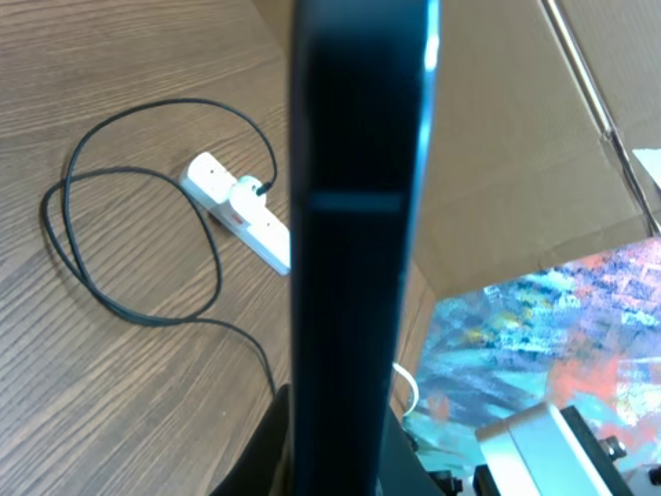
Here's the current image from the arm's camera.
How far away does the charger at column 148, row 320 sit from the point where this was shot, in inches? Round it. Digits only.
18
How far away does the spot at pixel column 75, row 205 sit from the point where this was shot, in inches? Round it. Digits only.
17
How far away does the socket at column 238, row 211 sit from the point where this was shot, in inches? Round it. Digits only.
22
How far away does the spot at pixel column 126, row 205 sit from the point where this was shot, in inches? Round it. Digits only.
19
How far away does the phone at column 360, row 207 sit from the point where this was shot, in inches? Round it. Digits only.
2
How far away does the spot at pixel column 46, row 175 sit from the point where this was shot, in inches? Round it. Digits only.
17
